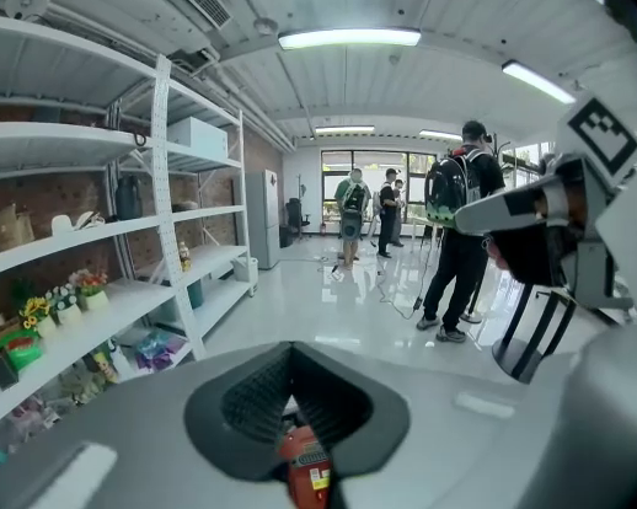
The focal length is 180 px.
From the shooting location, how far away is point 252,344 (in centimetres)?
121.4

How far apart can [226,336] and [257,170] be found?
3.099m

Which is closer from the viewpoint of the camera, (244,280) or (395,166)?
(244,280)

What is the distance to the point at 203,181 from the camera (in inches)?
66.58

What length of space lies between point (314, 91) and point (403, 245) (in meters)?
3.662

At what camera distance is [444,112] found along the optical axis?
8.753 ft

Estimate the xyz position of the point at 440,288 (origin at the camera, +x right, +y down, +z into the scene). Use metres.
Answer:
(0.954, 0.255, 1.329)

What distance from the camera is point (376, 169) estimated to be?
15.854ft

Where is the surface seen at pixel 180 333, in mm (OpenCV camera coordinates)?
(-975, 572, 1053)

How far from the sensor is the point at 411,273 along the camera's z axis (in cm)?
264.2

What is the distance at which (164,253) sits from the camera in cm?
76.9

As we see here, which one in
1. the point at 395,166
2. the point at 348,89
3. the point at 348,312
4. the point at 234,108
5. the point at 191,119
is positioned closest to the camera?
the point at 191,119

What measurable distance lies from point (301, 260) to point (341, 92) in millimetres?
2841

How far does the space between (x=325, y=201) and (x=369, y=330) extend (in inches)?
169.21

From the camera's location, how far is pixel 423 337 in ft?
4.362

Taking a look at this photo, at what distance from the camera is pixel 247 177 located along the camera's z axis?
2.291m

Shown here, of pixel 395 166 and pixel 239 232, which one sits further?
pixel 395 166

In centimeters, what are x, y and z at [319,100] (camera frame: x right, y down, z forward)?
(7.6, -263.3, 268.1)

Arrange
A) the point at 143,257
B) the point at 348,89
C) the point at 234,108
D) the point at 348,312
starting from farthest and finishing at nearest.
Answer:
the point at 348,89
the point at 234,108
the point at 348,312
the point at 143,257

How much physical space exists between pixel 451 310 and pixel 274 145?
4.700 meters

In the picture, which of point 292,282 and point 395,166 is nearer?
point 292,282

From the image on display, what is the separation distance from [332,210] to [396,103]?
306.7cm

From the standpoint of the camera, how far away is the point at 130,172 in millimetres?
894
